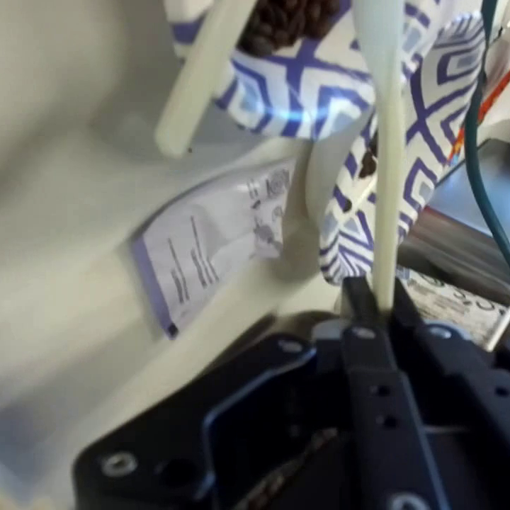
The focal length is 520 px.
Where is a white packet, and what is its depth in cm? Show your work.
Location: (214, 230)
Opposite edges: (144, 290), (292, 174)
Span in pixels = √((292 − 144)² + (290 − 174)²) = 188 px
True span ≈ 7.6 cm
Depth = focal length × true span / span in pixels = 520 × 7.6 / 188 = 21.0 cm
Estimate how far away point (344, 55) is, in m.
0.189
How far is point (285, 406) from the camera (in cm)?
12.0
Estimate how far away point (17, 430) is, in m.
0.180
